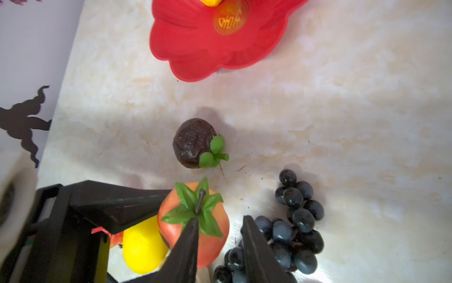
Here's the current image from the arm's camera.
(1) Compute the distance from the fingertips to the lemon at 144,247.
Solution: Something like 6.0in.
